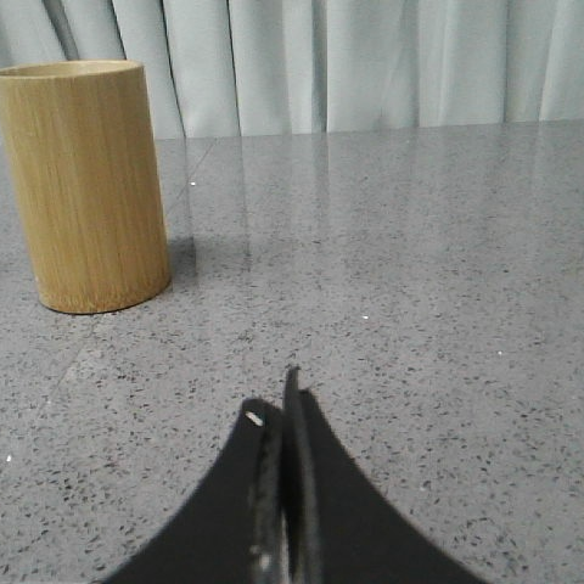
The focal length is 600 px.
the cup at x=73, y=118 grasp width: 77 mm
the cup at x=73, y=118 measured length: 150 mm
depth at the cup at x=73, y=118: 299 mm
